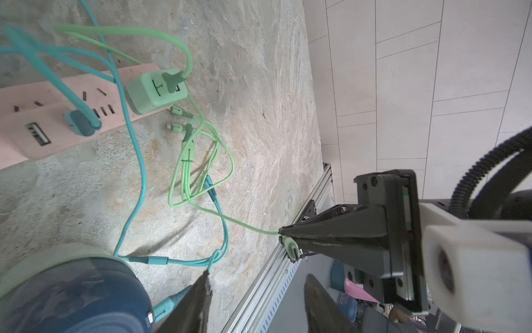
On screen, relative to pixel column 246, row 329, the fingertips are higher.
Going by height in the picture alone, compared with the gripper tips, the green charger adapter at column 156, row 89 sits higher.
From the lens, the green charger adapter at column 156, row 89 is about 15.8cm away.
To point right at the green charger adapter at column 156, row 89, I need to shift 8.6cm to the left and 7.7cm up.
